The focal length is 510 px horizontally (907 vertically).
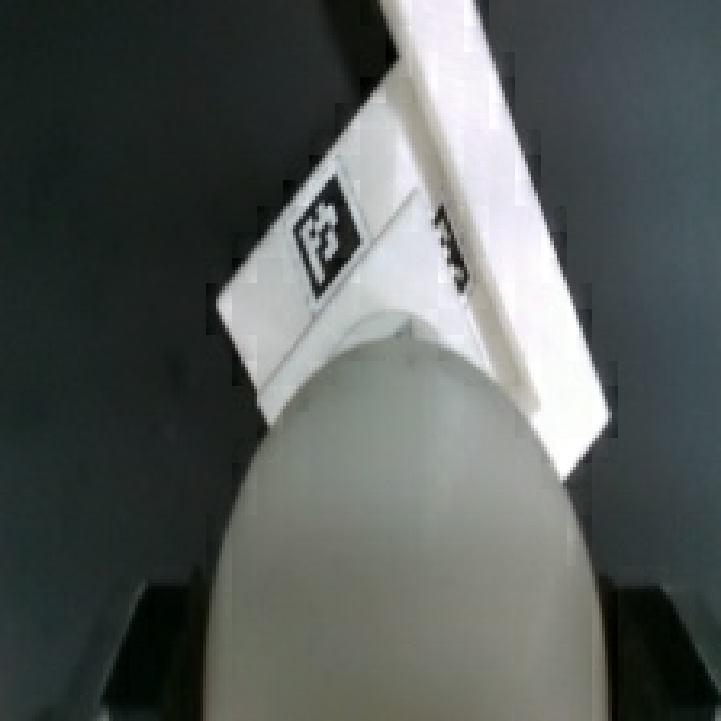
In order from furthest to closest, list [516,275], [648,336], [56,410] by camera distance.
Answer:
1. [648,336]
2. [56,410]
3. [516,275]

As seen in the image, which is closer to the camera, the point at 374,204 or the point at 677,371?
the point at 374,204

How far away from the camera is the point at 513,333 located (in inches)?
7.25

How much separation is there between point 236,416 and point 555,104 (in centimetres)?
14.5

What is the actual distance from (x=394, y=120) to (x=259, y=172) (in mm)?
53

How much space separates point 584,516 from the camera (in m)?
0.230

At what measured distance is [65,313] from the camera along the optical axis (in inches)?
7.66

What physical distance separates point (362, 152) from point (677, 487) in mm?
170

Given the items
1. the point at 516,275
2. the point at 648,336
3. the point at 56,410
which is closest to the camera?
the point at 516,275

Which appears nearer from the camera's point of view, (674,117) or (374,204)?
(374,204)

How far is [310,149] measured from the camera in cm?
19.4

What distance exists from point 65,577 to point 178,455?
5.6 centimetres

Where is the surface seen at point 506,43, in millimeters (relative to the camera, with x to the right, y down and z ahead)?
(54, -67, 196)

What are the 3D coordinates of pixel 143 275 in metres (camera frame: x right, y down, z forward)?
(-0.085, -0.017, 0.195)

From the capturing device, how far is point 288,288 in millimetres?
185

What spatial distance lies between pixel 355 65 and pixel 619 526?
165 millimetres

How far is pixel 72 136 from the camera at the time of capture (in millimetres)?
185

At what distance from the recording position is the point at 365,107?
7.30 inches

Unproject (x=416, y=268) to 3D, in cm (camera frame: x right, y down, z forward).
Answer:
(1.4, -1.4, 14.2)

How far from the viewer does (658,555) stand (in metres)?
0.238

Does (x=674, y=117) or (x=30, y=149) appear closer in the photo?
(x=30, y=149)

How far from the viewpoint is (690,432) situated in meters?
0.230

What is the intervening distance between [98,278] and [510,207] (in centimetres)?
15.3
